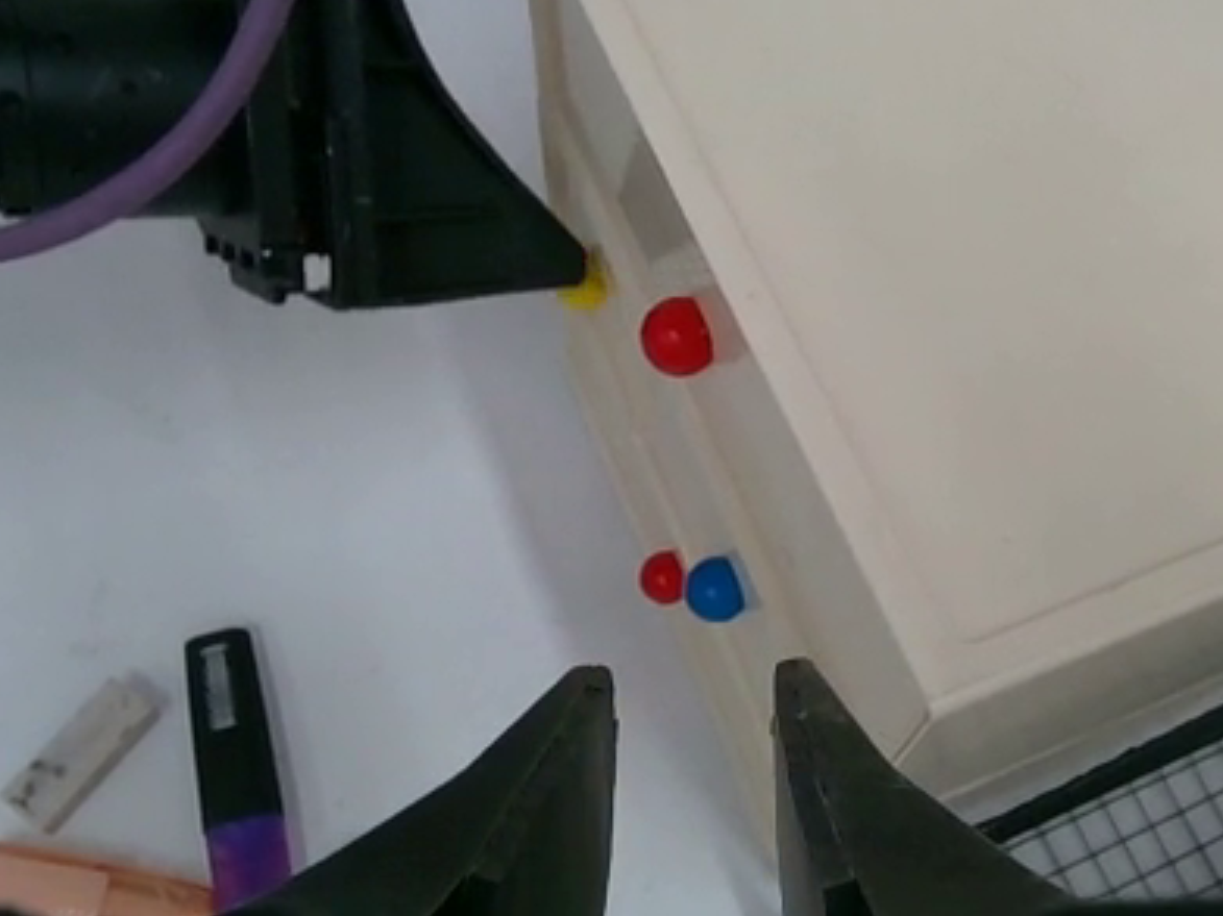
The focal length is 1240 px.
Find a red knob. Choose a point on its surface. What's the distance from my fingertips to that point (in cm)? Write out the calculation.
Where the fingertips would meet: at (694, 691), depth ≈ 14.9 cm
Red knob: at (674, 332), depth ≈ 28.9 cm
Forward = object depth - fingertip depth = 28.9 - 14.9 = 14.0 cm
Right of the fingertips ≈ -1.0 cm
Down from the fingertips ≈ -6.5 cm
Straight-line distance = √(forward² + right² + down²) = √(14.0² + (-1.0)² + (-6.5)²) = 15.5 cm
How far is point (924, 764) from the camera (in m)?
0.27
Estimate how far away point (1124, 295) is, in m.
0.26
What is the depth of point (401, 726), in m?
0.45
